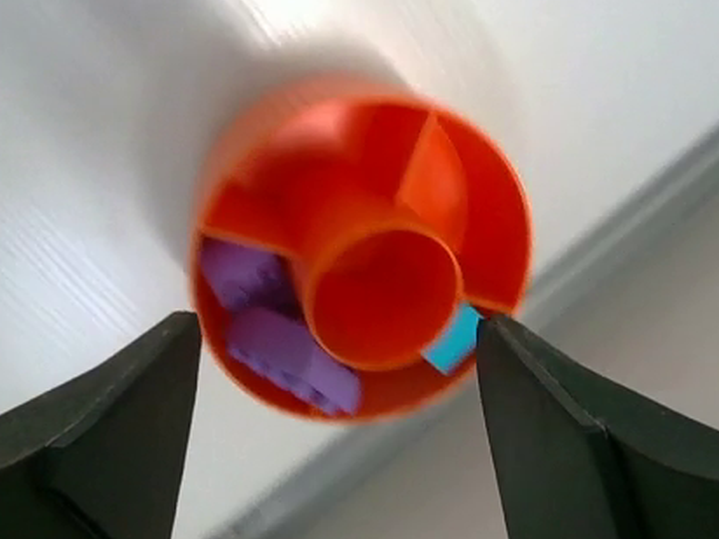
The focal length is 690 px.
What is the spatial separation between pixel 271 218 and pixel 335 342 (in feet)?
0.228

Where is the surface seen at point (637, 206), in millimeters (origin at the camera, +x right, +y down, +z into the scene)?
(173, -39, 428)

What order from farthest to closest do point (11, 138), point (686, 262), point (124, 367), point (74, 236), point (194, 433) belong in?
point (686, 262) → point (194, 433) → point (74, 236) → point (11, 138) → point (124, 367)

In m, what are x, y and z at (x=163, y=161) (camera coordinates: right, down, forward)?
(-0.098, -0.054, 0.340)

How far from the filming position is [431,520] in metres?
0.443

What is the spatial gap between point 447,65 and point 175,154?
0.148m

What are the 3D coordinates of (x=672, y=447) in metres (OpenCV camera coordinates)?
(0.035, 0.020, 0.079)

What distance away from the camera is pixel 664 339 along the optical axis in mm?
423

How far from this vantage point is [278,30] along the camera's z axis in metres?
0.329

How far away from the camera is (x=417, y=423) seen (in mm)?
488

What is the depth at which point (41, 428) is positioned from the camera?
0.286 feet

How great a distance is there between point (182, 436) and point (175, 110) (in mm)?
232

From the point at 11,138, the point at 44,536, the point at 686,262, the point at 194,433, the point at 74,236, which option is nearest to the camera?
the point at 44,536

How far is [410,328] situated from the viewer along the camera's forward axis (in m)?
0.286

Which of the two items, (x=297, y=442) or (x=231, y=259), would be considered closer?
(x=231, y=259)

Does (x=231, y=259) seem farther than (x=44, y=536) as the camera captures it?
Yes

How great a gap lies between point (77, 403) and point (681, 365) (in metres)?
0.386

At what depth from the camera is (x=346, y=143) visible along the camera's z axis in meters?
0.334

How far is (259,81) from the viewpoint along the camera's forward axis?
33.6 centimetres

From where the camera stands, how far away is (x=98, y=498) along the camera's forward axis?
90 mm

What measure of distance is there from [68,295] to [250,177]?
0.118 meters

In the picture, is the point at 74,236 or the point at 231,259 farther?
the point at 74,236

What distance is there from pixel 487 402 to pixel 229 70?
0.243 metres
